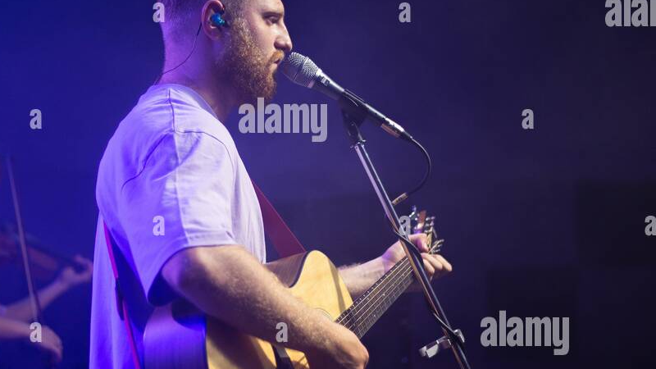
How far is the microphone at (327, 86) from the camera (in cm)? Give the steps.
Edges: (283, 63), (416, 143)
True size across the line of sight ≈ 41.7 cm
Size in the image = √((416 − 283)² + (143 − 63)²) = 155 px
Focal length ≈ 880 px
Distance = focal length × true size ÷ size in the image = 880 × 41.7 ÷ 155 = 236.7 cm
